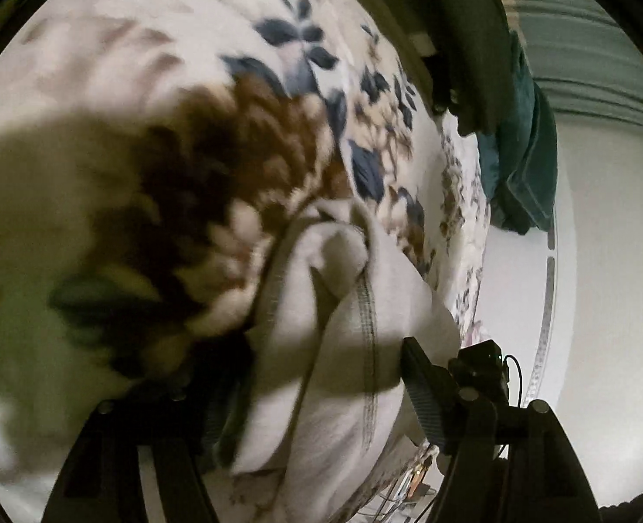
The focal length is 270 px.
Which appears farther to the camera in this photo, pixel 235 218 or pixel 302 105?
pixel 302 105

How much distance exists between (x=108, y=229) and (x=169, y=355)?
2.06 inches

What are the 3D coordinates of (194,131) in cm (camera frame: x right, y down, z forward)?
(-4.9, -5.1, 8.7)

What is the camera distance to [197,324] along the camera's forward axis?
97mm

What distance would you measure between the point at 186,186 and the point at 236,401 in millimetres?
94

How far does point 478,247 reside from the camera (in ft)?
2.407

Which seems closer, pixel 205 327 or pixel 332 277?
pixel 205 327

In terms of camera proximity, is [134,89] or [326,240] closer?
[134,89]

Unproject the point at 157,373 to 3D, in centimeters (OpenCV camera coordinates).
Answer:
(-6.4, 4.3, 8.3)

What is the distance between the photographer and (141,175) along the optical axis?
0.243ft

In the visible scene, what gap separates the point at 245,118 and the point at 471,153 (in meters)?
0.654

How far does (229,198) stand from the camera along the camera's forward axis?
0.105 m

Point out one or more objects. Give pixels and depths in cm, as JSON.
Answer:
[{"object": "dark green cloth", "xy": [524, 148], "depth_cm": 63.6}, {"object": "small cream garment", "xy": [341, 323], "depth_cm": 11.6}, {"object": "floral blanket", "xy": [232, 105], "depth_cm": 9.8}]

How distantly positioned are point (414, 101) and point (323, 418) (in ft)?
1.043

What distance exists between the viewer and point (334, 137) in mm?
157

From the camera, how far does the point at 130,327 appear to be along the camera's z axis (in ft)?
0.246

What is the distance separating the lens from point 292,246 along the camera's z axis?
0.402 feet

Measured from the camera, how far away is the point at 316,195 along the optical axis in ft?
0.487
